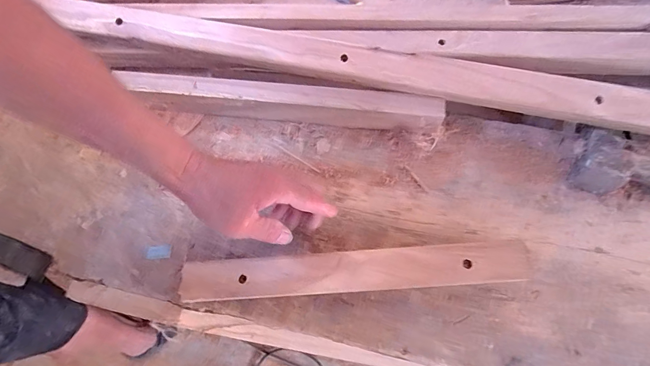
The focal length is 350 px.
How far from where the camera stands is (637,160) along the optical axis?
409 millimetres

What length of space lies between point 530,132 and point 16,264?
2.177ft

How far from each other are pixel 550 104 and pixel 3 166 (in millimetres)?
711

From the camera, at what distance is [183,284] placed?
370 mm

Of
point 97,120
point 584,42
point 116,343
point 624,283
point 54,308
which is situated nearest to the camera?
point 97,120

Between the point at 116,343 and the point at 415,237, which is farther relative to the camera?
the point at 116,343

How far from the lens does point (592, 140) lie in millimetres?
416

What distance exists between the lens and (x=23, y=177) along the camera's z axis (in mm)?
478

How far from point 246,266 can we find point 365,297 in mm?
133

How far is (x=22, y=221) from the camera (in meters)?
0.446

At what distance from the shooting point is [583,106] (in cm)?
40.3

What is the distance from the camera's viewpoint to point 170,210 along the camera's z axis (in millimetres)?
444

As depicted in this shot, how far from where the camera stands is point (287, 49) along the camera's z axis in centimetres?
43.8

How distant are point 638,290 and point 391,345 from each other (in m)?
0.266

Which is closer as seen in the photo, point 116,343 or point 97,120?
point 97,120

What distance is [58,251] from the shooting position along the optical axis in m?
0.431

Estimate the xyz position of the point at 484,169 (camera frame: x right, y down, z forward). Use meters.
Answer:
(0.199, -0.017, 0.443)

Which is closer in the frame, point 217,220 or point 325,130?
point 217,220

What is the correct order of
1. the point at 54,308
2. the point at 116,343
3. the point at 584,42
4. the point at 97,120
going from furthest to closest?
1. the point at 116,343
2. the point at 54,308
3. the point at 584,42
4. the point at 97,120

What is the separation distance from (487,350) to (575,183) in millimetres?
221

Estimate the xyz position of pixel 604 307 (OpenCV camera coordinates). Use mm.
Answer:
(291, 129, 370)

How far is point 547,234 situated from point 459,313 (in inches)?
5.43

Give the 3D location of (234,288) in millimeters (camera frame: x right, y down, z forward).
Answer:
(-95, 111, 372)
